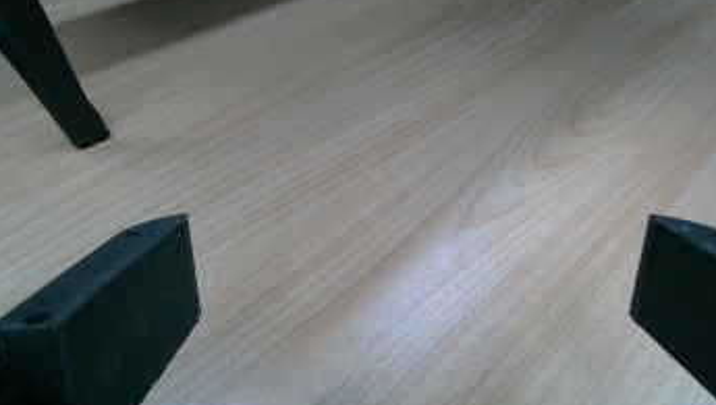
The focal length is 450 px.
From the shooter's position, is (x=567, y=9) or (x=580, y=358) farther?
(x=567, y=9)

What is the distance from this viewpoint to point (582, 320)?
9.5cm

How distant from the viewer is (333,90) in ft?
0.526

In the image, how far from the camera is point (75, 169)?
0.435 ft

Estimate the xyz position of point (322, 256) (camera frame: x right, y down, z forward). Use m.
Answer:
(-0.008, 0.013, 0.109)

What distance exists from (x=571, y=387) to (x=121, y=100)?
0.522 feet

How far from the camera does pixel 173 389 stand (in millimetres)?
87

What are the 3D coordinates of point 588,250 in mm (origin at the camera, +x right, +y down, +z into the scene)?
(56, 12, 108)

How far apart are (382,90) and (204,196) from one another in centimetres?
7.3

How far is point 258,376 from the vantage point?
0.291ft

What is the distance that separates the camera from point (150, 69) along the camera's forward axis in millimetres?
172

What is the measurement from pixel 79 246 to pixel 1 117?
0.244ft

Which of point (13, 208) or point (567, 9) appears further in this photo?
point (567, 9)

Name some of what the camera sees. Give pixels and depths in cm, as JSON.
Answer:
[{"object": "rack leg", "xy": [42, 69], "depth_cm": 12.4}]

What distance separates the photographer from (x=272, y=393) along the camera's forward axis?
0.086 m

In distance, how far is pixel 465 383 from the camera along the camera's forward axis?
0.284 ft

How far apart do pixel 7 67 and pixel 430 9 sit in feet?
0.572

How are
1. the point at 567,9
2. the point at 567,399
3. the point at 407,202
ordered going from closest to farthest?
the point at 567,399 < the point at 407,202 < the point at 567,9
